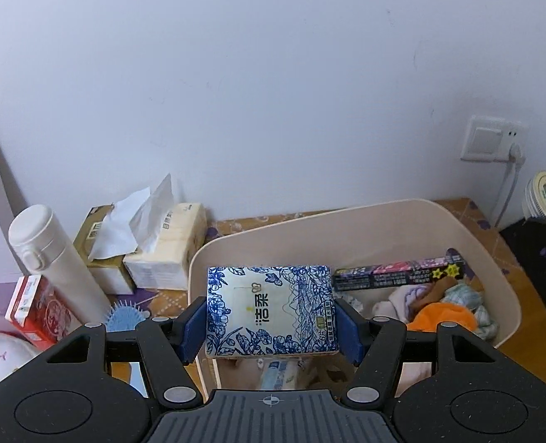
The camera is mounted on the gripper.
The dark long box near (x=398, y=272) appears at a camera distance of 32.1 cm.
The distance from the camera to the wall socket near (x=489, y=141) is 42.3 cm.
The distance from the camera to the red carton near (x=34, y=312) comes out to 23.0 cm.
